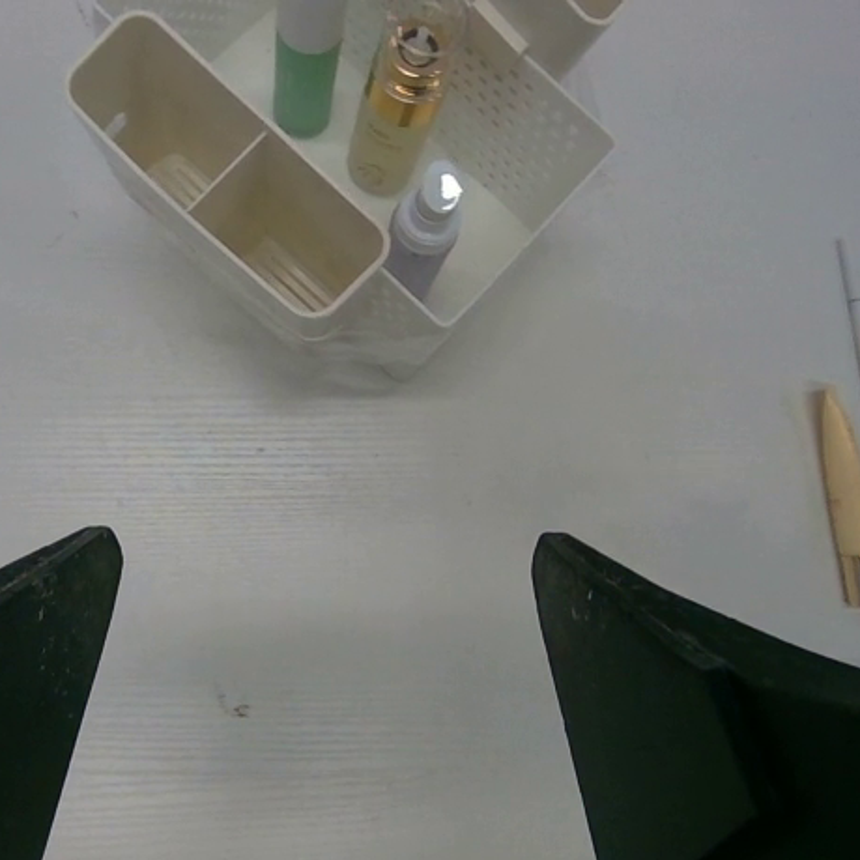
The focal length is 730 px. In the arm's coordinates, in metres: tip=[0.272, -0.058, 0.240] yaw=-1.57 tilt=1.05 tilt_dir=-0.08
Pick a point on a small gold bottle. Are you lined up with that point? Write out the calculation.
Small gold bottle: pixel (425, 28)
Where the gripper would land if lowered straight down: (276, 565)
Error right in the picture ≈ 0.052 m
Error up in the picture ≈ 0.222 m
Picture right, in the arm's axes = (cos(yaw), sin(yaw)) = (cos(-1.57), sin(-1.57)) = (0.001, -1.000)
Picture up, in the arm's axes = (-sin(yaw), cos(yaw)) = (1.000, 0.001)
Move = error right * picture right + error up * picture up = 0.052 * (0.001, -1.000) + 0.222 * (1.000, 0.001) = (0.222, -0.052) m
Goal = tip + move = (0.272, -0.058) + (0.222, -0.052) = (0.494, -0.110) m
Distance to move = sqrt(0.222^2 + (-0.052)^2) = 0.228 m
Lined up (within 0.02 m)? 0.228 >= 0.02, so no
